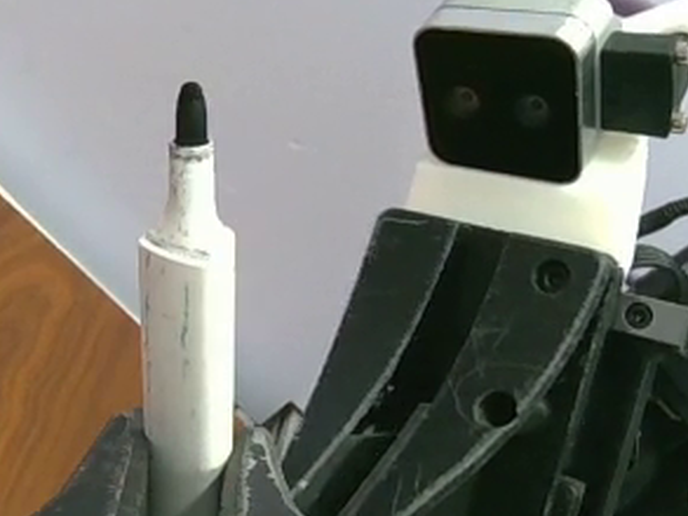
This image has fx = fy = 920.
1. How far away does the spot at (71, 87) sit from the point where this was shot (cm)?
69.0 cm
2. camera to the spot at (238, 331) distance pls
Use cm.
75.8 cm
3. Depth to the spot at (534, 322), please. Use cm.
19.8 cm
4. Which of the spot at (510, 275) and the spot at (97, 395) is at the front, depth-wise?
The spot at (510, 275)
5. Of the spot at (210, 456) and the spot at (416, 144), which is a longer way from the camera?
The spot at (416, 144)
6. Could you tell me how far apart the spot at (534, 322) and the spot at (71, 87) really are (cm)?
57.0 cm
